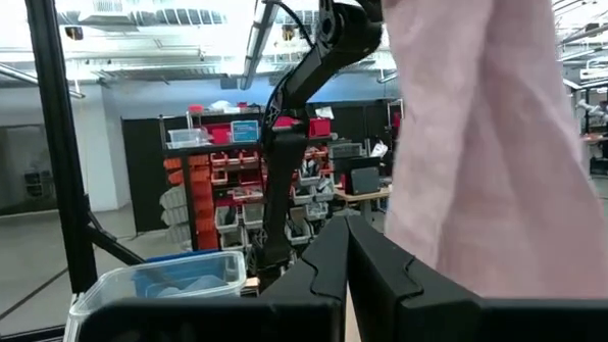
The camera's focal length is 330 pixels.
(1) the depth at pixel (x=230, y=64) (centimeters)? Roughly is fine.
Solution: 497 cm
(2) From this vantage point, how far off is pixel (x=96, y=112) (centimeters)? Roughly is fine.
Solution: 496 cm
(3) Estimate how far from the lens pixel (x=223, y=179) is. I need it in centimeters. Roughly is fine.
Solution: 231 cm
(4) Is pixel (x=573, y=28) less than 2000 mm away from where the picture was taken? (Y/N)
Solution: N
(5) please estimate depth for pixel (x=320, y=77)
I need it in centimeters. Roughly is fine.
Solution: 48 cm
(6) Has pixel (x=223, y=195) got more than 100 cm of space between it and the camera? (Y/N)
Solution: Y
